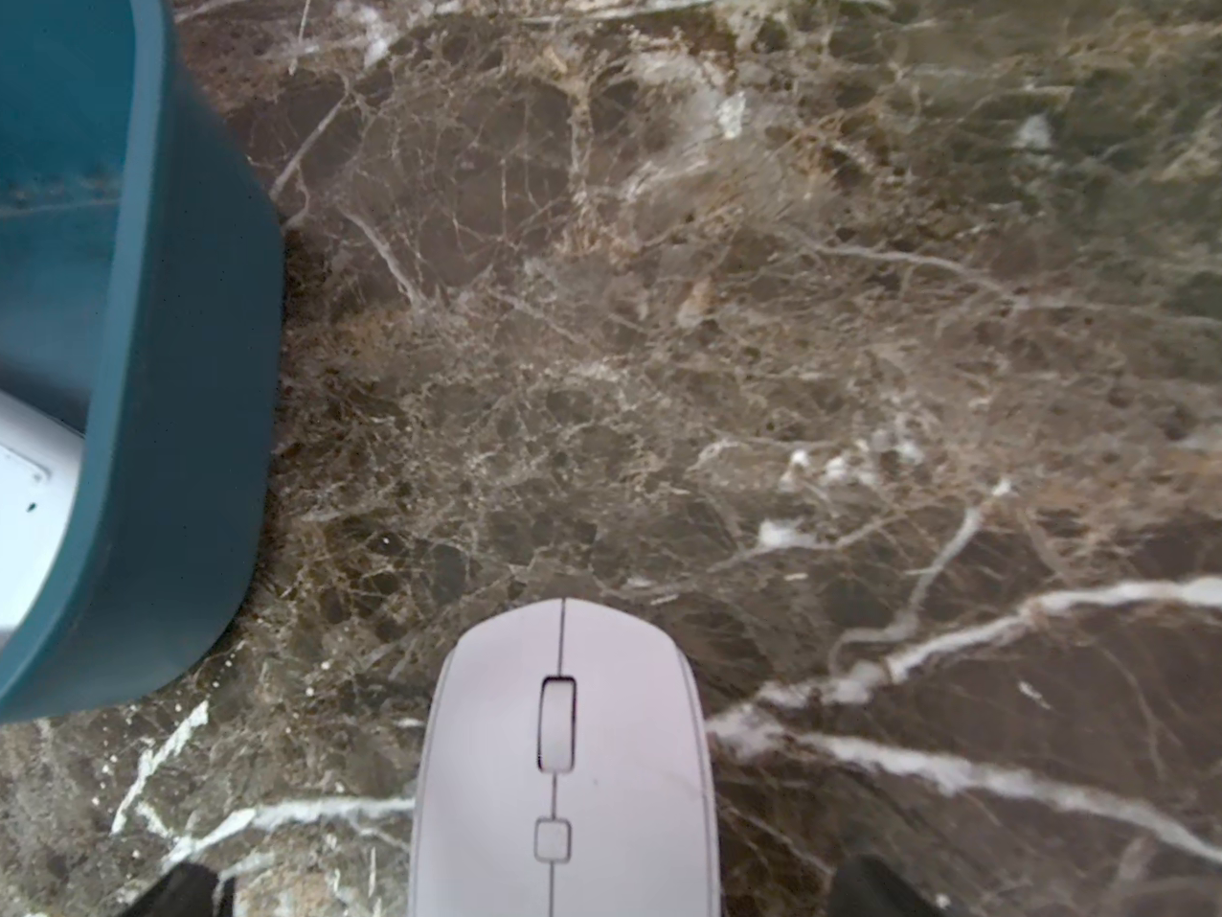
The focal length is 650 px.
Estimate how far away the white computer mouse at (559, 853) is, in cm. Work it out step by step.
True size ≈ 5.5 cm
Edge pixels: (413, 853), (716, 853)
Size in the image = 716 - 413 = 303 px
Distance from the camera = focal length * true size / size in the image = 650 * 5.5 / 303 = 11.8 cm
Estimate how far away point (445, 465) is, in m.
0.163
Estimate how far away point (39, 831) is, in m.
0.168
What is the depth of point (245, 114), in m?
0.194
